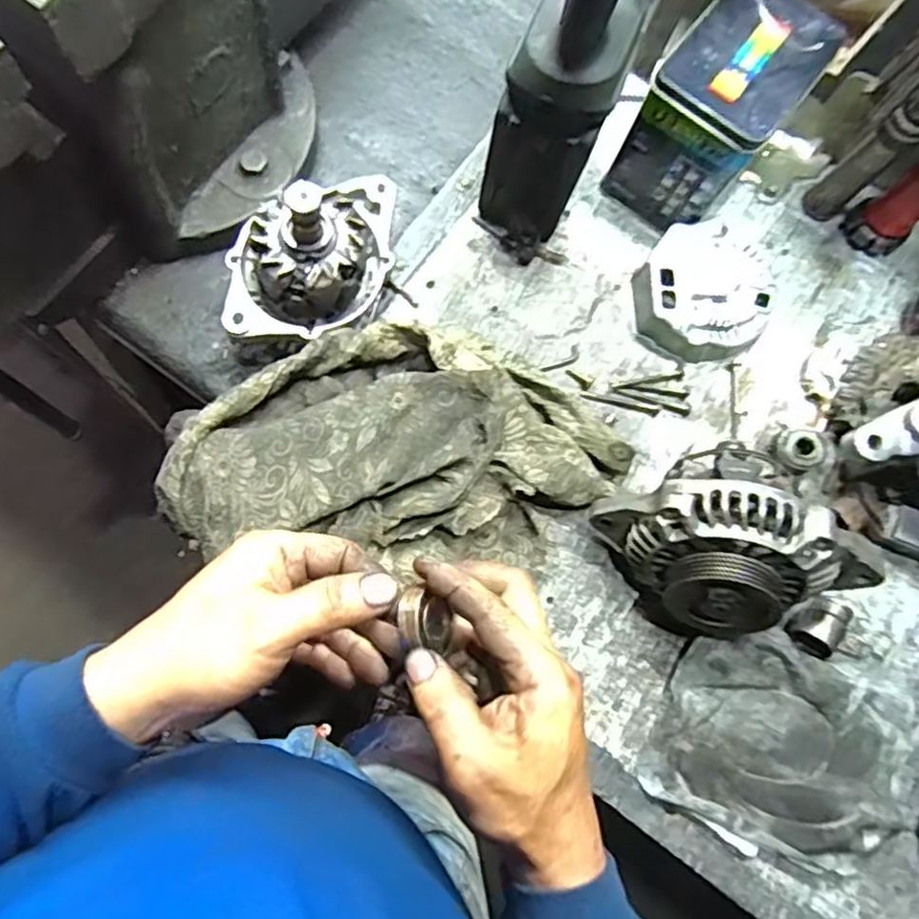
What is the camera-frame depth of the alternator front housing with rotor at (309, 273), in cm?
50.6
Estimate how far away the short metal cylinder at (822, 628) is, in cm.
48.5
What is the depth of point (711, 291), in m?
0.523
